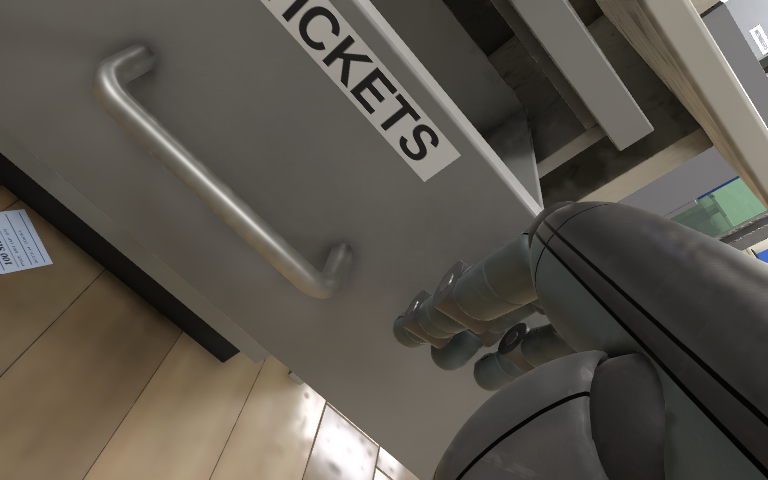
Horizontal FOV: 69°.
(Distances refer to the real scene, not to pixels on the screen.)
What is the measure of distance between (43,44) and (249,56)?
9.0cm

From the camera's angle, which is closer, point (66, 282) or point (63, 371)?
point (63, 371)

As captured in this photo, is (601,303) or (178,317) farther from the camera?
(178,317)

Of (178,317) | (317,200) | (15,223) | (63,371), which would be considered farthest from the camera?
(178,317)

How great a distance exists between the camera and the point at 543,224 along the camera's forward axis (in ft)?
0.448

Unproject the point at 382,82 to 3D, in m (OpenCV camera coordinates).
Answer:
(-0.001, -0.062, 0.221)

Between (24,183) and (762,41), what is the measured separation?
479.7cm

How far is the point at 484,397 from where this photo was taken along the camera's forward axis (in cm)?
30.6

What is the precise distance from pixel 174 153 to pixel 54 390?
582 mm

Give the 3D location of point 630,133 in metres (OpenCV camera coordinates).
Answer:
(0.217, -0.094, 0.492)

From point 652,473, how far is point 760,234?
4115mm

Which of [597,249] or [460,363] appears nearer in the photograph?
[597,249]

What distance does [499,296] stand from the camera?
0.547 ft

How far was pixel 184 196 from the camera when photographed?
0.870ft

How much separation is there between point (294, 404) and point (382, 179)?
0.762 metres

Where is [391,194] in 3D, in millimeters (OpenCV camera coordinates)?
(3, -20, 247)

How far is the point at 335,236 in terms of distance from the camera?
0.867 feet

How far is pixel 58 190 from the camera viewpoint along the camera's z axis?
0.656 m

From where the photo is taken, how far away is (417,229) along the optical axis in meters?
0.255

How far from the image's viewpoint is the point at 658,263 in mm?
94

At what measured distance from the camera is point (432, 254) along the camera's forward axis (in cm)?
26.1

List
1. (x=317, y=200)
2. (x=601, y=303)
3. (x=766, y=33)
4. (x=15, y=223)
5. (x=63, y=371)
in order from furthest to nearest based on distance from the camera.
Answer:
(x=766, y=33)
(x=15, y=223)
(x=63, y=371)
(x=317, y=200)
(x=601, y=303)
